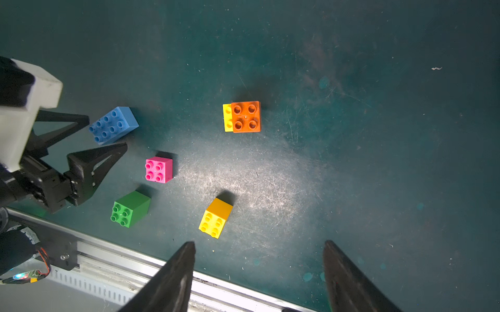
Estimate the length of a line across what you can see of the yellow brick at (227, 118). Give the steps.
Real span ≈ 3.2 cm
Edges: (226, 104), (229, 131)
Span in the image = √((229 - 226)² + (131 - 104)²) = 27 px
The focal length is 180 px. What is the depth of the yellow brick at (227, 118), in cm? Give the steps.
Distance from the camera = focal length · real span / span in the image = 180 · 3.2 / 27 = 21.3 cm
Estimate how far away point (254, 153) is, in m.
0.263
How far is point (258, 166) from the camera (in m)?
0.265
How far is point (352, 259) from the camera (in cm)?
27.0
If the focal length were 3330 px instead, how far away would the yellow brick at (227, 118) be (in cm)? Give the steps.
Distance from the camera = focal length · real span / span in the image = 3330 · 3.2 / 27 = 394.7 cm
